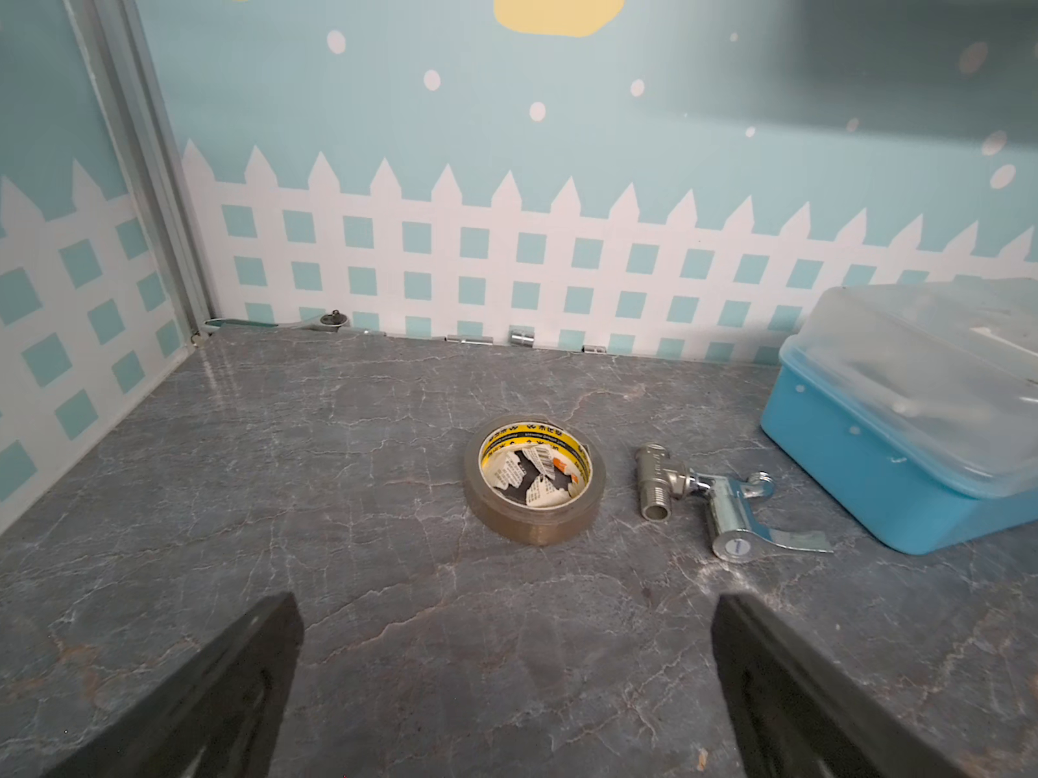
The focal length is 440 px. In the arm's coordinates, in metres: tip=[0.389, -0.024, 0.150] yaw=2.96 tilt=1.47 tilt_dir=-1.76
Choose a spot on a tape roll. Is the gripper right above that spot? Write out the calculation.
Tape roll: pixel (532, 478)
Spot straight below the gripper: below the image
Offset right in the image ≈ 0.034 m
Offset up in the image ≈ 0.166 m
Image right, in the arm's axes = (cos(yaw), sin(yaw)) = (cos(2.96), sin(2.96)) = (-0.984, 0.181)
Image up, in the arm's axes = (-sin(yaw), cos(yaw)) = (-0.181, -0.984)
Move = offset right × image right + offset up × image up = 0.034 × (-0.984, 0.181) + 0.166 × (-0.181, -0.984) = (-0.064, -0.157) m
Target = tip + move = (0.389, -0.024) + (-0.064, -0.157) = (0.325, -0.181) m
Distance to move = √((-0.064)² + (-0.157)²) = 0.170 m
Lined up (within 0.02 m)? 0.170 ≥ 0.02, so no
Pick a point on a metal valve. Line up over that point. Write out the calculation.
Metal valve: pixel (727, 514)
Spot straight below the gripper: below the image
Offset right in the image ≈ 0.158 m
Offset up in the image ≈ 0.139 m
Image right, in the arm's axes = (cos(yaw), sin(yaw)) = (cos(2.96), sin(2.96)) = (-0.984, 0.181)
Image up, in the arm's axes = (-sin(yaw), cos(yaw)) = (-0.181, -0.984)
Move = offset right × image right + offset up × image up = 0.158 × (-0.984, 0.181) + 0.139 × (-0.181, -0.984) = (-0.181, -0.108) m
Target = tip + move = (0.389, -0.024) + (-0.181, -0.108) = (0.208, -0.132) m
Distance to move = √((-0.181)² + (-0.108)²) = 0.211 m
Lined up before moving (within 0.02 m)? 0.211 ≥ 0.02, so no
